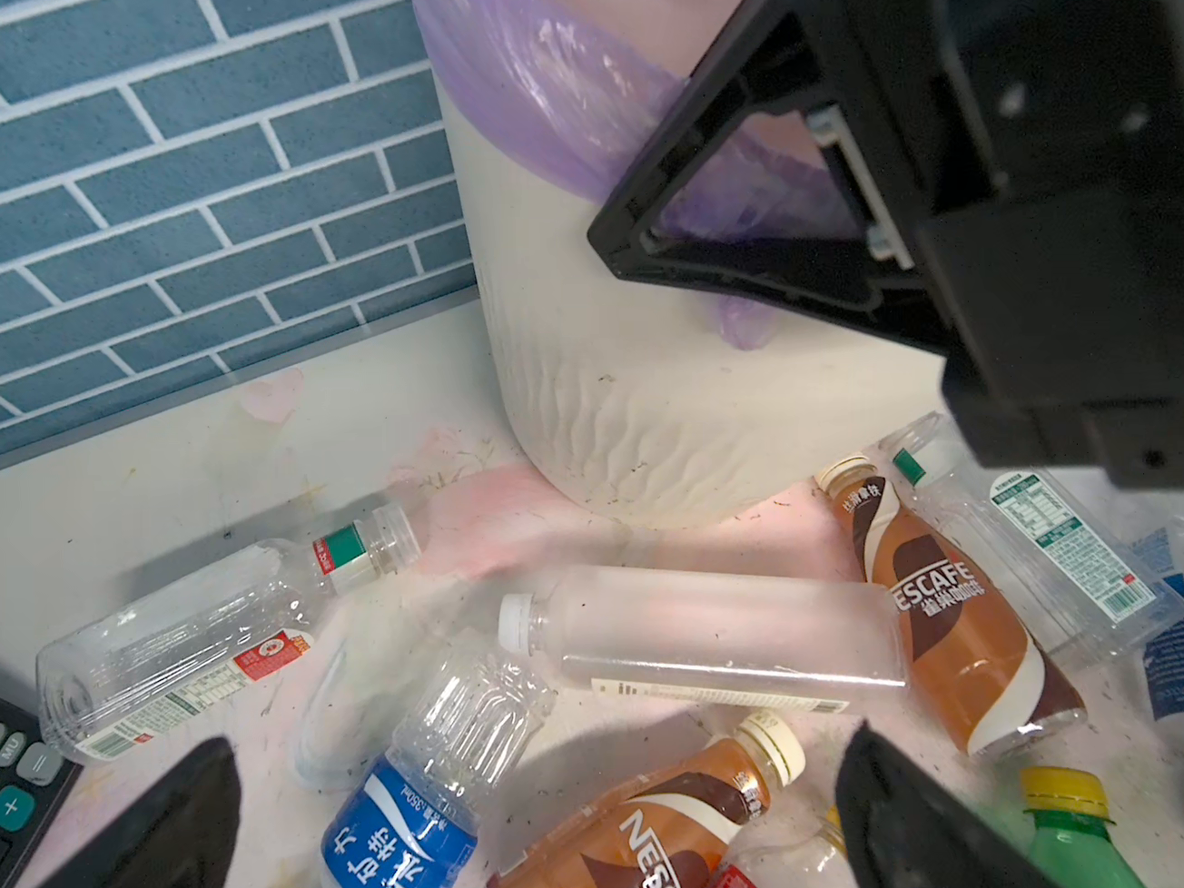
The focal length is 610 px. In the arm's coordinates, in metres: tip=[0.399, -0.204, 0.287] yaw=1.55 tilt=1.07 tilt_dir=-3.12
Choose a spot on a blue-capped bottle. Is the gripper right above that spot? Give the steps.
Blue-capped bottle: pixel (403, 835)
Spot straight below the gripper: (571, 822)
Error right in the image ≈ -0.075 m
Error up in the image ≈ -0.004 m
Image right, in the arm's axes = (cos(yaw), sin(yaw)) = (cos(1.55), sin(1.55)) = (0.021, 1.000)
Image up, in the arm's axes = (-sin(yaw), cos(yaw)) = (-1.000, 0.021)
Move = error right × image right + error up × image up = -0.075 × (0.021, 1.000) + (-0.004) × (-1.000, 0.021) = (0.002, -0.075) m
Target = tip + move = (0.399, -0.204) + (0.002, -0.075) = (0.401, -0.279) m
Distance to move = √(0.002² + (-0.075)²) = 0.075 m
Lined up (within 0.02 m)? 0.075 ≥ 0.02, so no
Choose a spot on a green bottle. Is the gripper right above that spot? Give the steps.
Green bottle: pixel (1075, 853)
Spot straight below the gripper: (571, 822)
Error right in the image ≈ 0.219 m
Error up in the image ≈ -0.014 m
Image right, in the arm's axes = (cos(yaw), sin(yaw)) = (cos(1.55), sin(1.55)) = (0.021, 1.000)
Image up, in the arm's axes = (-sin(yaw), cos(yaw)) = (-1.000, 0.021)
Move = error right × image right + error up × image up = 0.219 × (0.021, 1.000) + (-0.014) × (-1.000, 0.021) = (0.019, 0.219) m
Target = tip + move = (0.399, -0.204) + (0.019, 0.219) = (0.418, 0.015) m
Distance to move = √(0.019² + 0.219²) = 0.220 m
Lined up (within 0.02 m)? 0.220 ≥ 0.02, so no
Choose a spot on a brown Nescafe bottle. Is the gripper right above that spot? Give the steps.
Brown Nescafe bottle: pixel (996, 691)
Spot straight below the gripper: (571, 822)
Error right in the image ≈ 0.199 m
Error up in the image ≈ 0.044 m
Image right, in the arm's axes = (cos(yaw), sin(yaw)) = (cos(1.55), sin(1.55)) = (0.021, 1.000)
Image up, in the arm's axes = (-sin(yaw), cos(yaw)) = (-1.000, 0.021)
Move = error right × image right + error up × image up = 0.199 × (0.021, 1.000) + 0.044 × (-1.000, 0.021) = (-0.040, 0.200) m
Target = tip + move = (0.399, -0.204) + (-0.040, 0.200) = (0.359, -0.004) m
Distance to move = √((-0.040)² + 0.200²) = 0.204 m
Lined up (within 0.02 m)? 0.204 ≥ 0.02, so no
